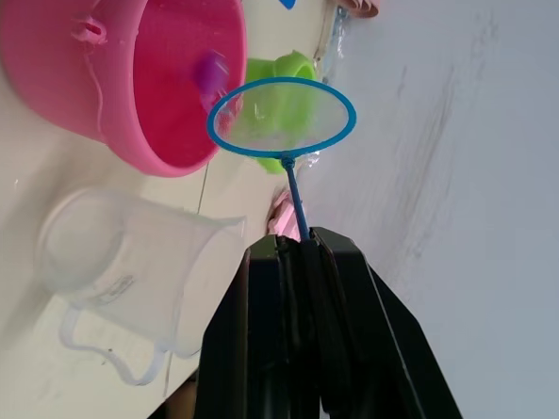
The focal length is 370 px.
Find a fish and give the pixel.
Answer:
(209, 72)

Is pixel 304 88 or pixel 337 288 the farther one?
pixel 304 88

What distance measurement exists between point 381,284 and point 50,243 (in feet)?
0.87

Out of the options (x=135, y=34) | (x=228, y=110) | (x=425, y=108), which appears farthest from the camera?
(x=425, y=108)

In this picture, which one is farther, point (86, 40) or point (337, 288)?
point (86, 40)

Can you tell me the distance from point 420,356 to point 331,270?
0.068ft

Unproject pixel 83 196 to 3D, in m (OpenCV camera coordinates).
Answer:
(-0.144, -0.010, 0.269)

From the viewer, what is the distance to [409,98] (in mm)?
753

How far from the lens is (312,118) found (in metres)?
0.20

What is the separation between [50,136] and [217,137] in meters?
0.13

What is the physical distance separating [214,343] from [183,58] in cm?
21.2

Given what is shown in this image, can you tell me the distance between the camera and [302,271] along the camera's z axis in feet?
0.24

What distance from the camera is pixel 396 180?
77.6 cm

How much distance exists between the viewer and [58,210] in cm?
25.8

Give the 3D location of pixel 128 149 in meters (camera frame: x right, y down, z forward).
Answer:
(-0.073, -0.029, 0.178)

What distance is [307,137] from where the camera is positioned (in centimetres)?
19.6

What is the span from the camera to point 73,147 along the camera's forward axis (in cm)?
25.4

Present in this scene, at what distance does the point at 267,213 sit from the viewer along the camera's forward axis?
63.9 cm
